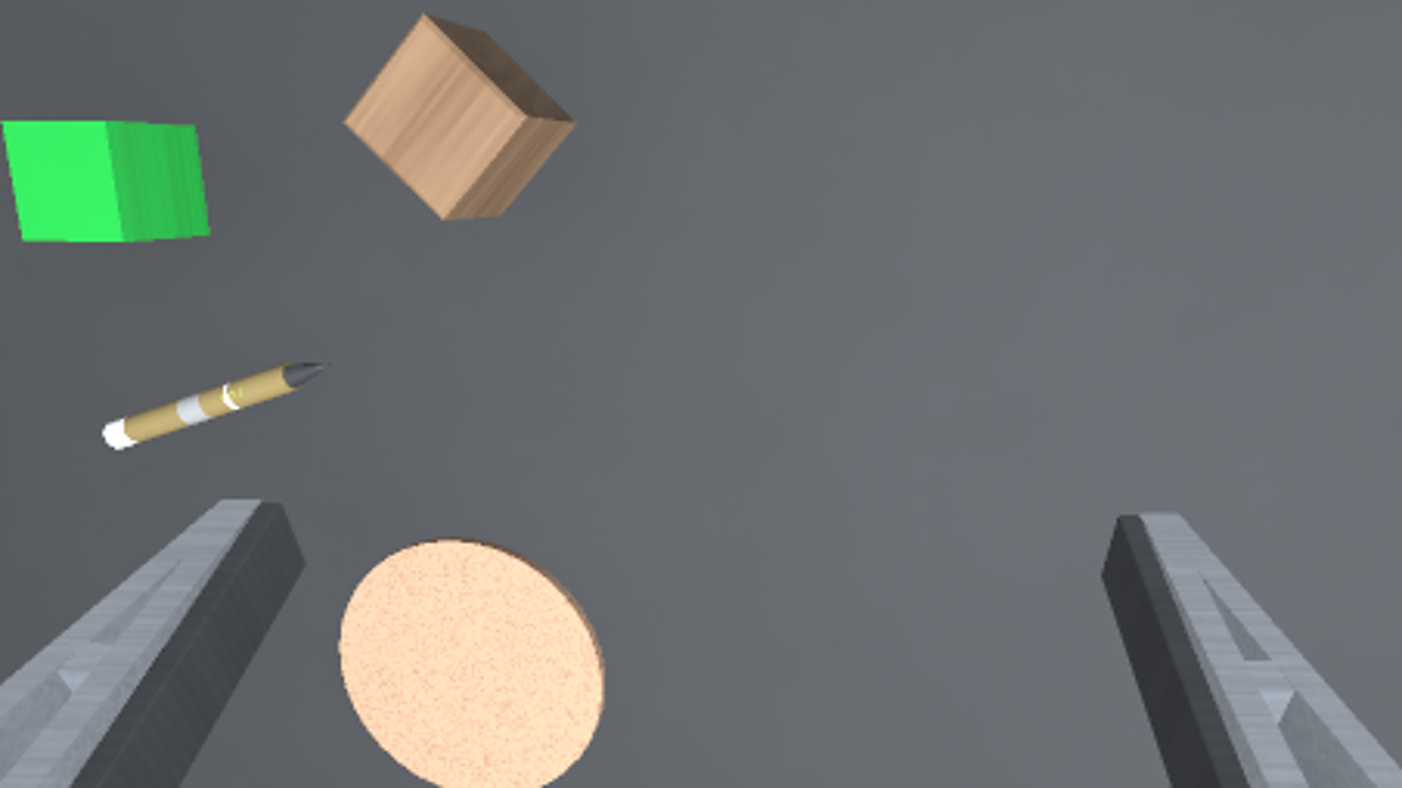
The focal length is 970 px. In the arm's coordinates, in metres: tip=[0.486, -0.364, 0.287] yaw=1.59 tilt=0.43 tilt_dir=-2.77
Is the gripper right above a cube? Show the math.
Cube: at (107, 181)
Spot straight below the gripper: (863, 307)
Gap right in the image ≈ -0.222 m
Gap up in the image ≈ 0.033 m
Image right, in the arm's axes = (cos(yaw), sin(yaw)) = (cos(1.59), sin(1.59)) = (-0.019, 1.000)
Image up, in the arm's axes = (-sin(yaw), cos(yaw)) = (-1.000, -0.019)
Move = gap right · image right + gap up · image up = -0.222 · (-0.019, 1.000) + 0.033 · (-1.000, -0.019) = (-0.029, -0.223) m
Target = tip + move = (0.486, -0.364) + (-0.029, -0.223) = (0.457, -0.587) m
Length of the move = √((-0.029)² + (-0.223)²) = 0.225 m
Lined up (within 0.02 m)? 0.225 ≥ 0.02, so no
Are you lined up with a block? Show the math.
Block: at (457, 119)
Spot straight below the gripper: (863, 307)
Gap right in the image ≈ -0.108 m
Gap up in the image ≈ 0.051 m
Image right, in the arm's axes = (cos(yaw), sin(yaw)) = (cos(1.59), sin(1.59)) = (-0.019, 1.000)
Image up, in the arm's axes = (-sin(yaw), cos(yaw)) = (-1.000, -0.019)
Move = gap right · image right + gap up · image up = -0.108 · (-0.019, 1.000) + 0.051 · (-1.000, -0.019) = (-0.049, -0.109) m
Target = tip + move = (0.486, -0.364) + (-0.049, -0.109) = (0.437, -0.473) m
Length of the move = √((-0.049)² + (-0.109)²) = 0.120 m
Lined up (within 0.02 m)? 0.120 ≥ 0.02, so no
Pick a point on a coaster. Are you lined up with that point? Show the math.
Coaster: at (473, 665)
Spot straight below the gripper: (863, 307)
Gap right in the image ≈ -0.133 m
Gap up in the image ≈ -0.131 m
Image right, in the arm's axes = (cos(yaw), sin(yaw)) = (cos(1.59), sin(1.59)) = (-0.019, 1.000)
Image up, in the arm's axes = (-sin(yaw), cos(yaw)) = (-1.000, -0.019)
Move = gap right · image right + gap up · image up = -0.133 · (-0.019, 1.000) + (-0.131) · (-1.000, -0.019) = (0.134, -0.131) m
Target = tip + move = (0.486, -0.364) + (0.134, -0.131) = (0.620, -0.495) m
Length of the move = √(0.134² + (-0.131)²) = 0.187 m
Lined up (within 0.02 m)? 0.187 ≥ 0.02, so no
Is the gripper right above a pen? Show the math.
Pen: at (212, 401)
Spot straight below the gripper: (863, 307)
Gap right in the image ≈ -0.218 m
Gap up in the image ≈ -0.040 m
Image right, in the arm's axes = (cos(yaw), sin(yaw)) = (cos(1.59), sin(1.59)) = (-0.019, 1.000)
Image up, in the arm's axes = (-sin(yaw), cos(yaw)) = (-1.000, -0.019)
Move = gap right · image right + gap up · image up = -0.218 · (-0.019, 1.000) + (-0.040) · (-1.000, -0.019) = (0.044, -0.217) m
Target = tip + move = (0.486, -0.364) + (0.044, -0.217) = (0.530, -0.581) m
Length of the move = √(0.044² + (-0.217)²) = 0.221 m
Lined up (within 0.02 m)? 0.221 ≥ 0.02, so no
